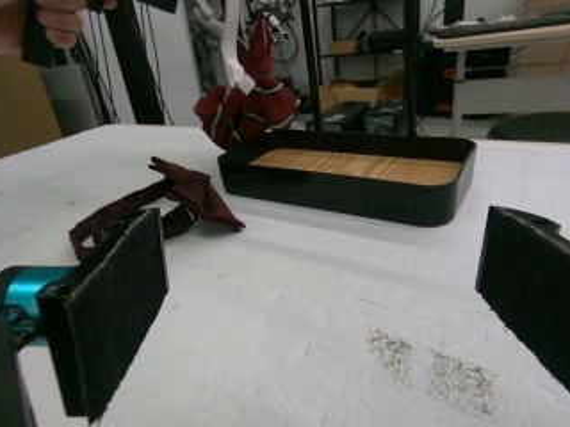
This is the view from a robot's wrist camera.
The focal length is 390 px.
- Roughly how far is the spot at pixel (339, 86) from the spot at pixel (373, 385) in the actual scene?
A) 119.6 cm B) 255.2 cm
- B
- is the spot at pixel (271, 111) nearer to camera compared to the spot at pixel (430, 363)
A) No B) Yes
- A
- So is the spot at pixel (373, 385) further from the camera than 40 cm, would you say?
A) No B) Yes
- A
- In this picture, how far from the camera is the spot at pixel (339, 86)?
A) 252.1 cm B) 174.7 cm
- A
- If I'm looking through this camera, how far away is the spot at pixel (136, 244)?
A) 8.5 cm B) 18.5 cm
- A
